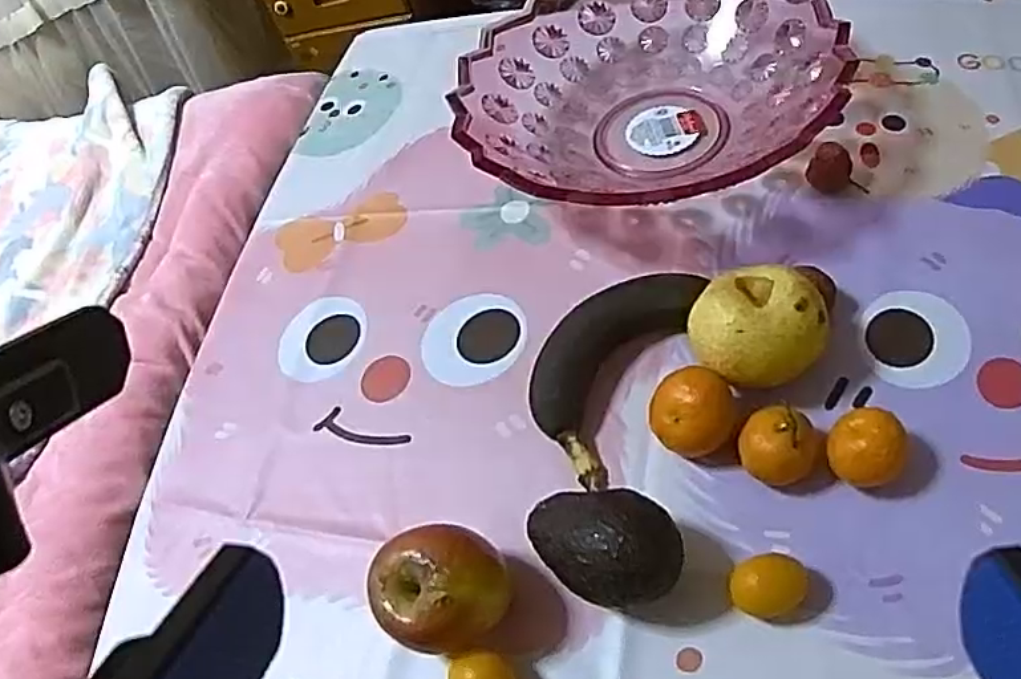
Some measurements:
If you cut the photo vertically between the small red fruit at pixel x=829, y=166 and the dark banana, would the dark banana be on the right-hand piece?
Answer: No
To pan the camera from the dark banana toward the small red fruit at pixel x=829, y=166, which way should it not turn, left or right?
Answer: Left
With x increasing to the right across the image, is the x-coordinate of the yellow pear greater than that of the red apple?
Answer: Yes
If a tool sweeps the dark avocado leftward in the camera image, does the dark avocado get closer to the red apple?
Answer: Yes
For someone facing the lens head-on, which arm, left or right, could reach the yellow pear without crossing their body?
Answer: Left
